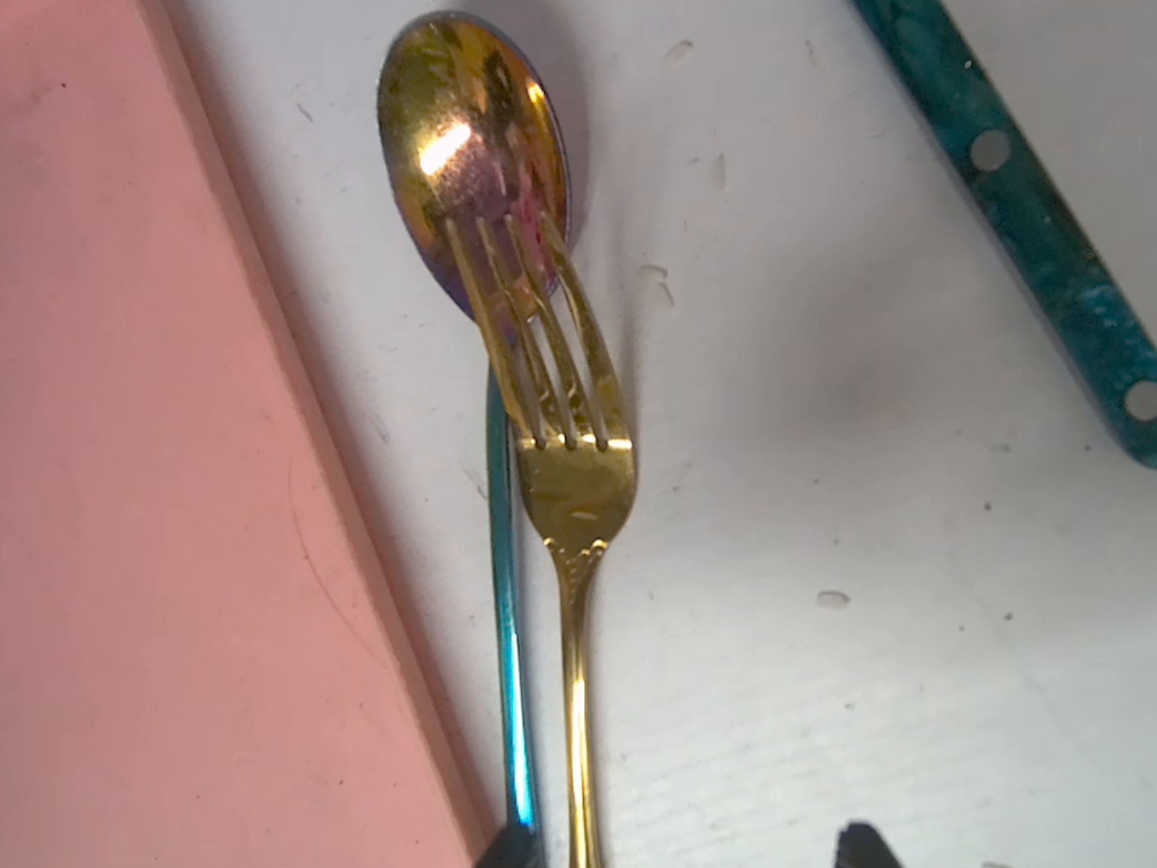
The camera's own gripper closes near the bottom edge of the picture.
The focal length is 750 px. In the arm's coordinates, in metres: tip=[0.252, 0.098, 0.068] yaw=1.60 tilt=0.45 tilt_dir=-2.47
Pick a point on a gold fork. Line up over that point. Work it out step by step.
Gold fork: at (577, 494)
Going straight down, the gripper lands at: (773, 672)
Error right in the image ≈ -0.041 m
Error up in the image ≈ 0.033 m
Image right, in the arm's axes = (cos(yaw), sin(yaw)) = (cos(1.60), sin(1.60)) = (-0.029, 1.000)
Image up, in the arm's axes = (-sin(yaw), cos(yaw)) = (-1.000, -0.029)
Move = error right × image right + error up × image up = -0.041 × (-0.029, 1.000) + 0.033 × (-1.000, -0.029) = (-0.032, -0.042) m
Goal = tip + move = (0.252, 0.098) + (-0.032, -0.042) = (0.220, 0.056) m
Distance to move = √((-0.032)² + (-0.042)²) = 0.053 m
Lined up before moving (within 0.02 m)? 0.053 ≥ 0.02, so no
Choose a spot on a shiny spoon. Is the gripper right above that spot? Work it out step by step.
Shiny spoon: at (470, 124)
Going straight down, the gripper lands at: (773, 672)
Error right in the image ≈ -0.055 m
Error up in the image ≈ 0.099 m
Image right, in the arm's axes = (cos(yaw), sin(yaw)) = (cos(1.60), sin(1.60)) = (-0.029, 1.000)
Image up, in the arm's axes = (-sin(yaw), cos(yaw)) = (-1.000, -0.029)
Move = error right × image right + error up × image up = -0.055 × (-0.029, 1.000) + 0.099 × (-1.000, -0.029) = (-0.097, -0.058) m
Goal = tip + move = (0.252, 0.098) + (-0.097, -0.058) = (0.155, 0.040) m
Distance to move = √((-0.097)² + (-0.058)²) = 0.113 m
Lined up (within 0.02 m)? 0.113 ≥ 0.02, so no
